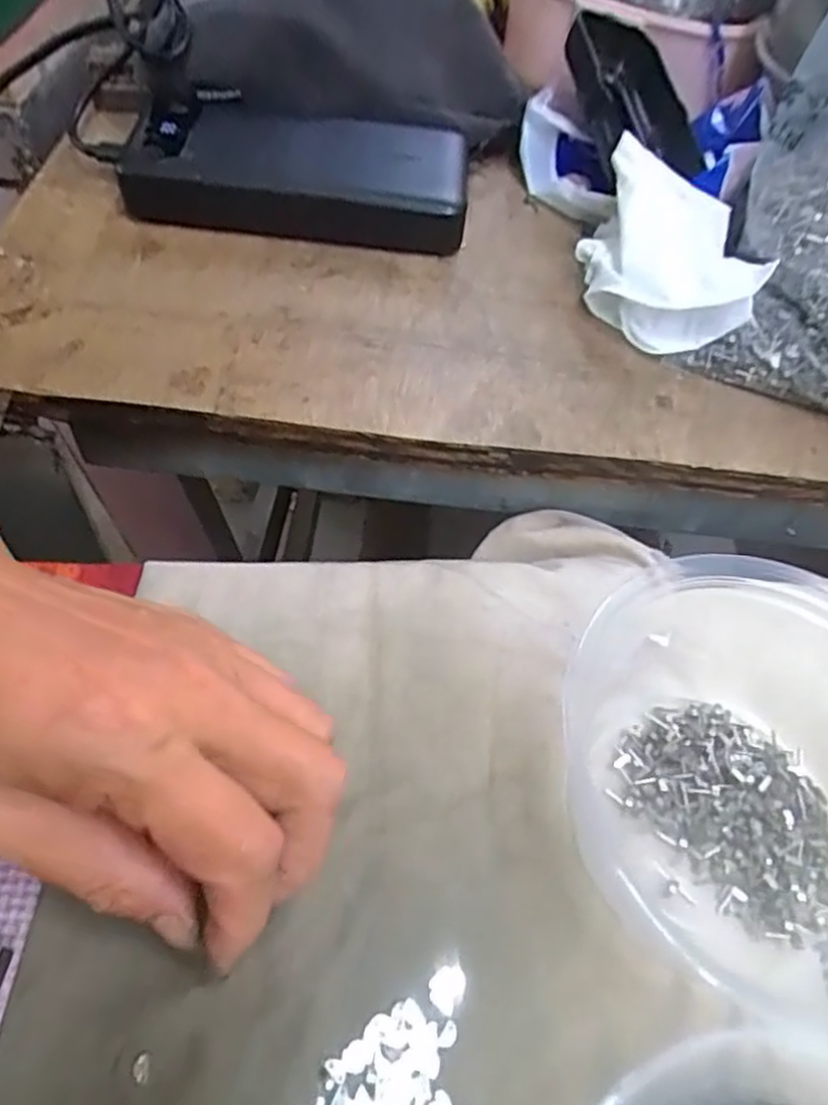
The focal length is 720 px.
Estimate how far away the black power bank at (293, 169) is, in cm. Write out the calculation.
Edge pixels: (122, 154), (467, 194)
Actual span ≈ 16.5 cm
Span in the image = √((467 - 122)² + (194 - 154)²) = 347 px
Depth = focal length × actual span / span in the image = 720 × 16.5 / 347 = 34.2 cm
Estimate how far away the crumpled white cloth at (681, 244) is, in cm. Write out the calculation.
Edge pixels: (612, 154), (773, 273)
Actual span ≈ 8.7 cm
Span in the image = √((773 - 612)² + (273 - 154)²) = 200 px
Depth = focal length × actual span / span in the image = 720 × 8.7 / 200 = 31.3 cm
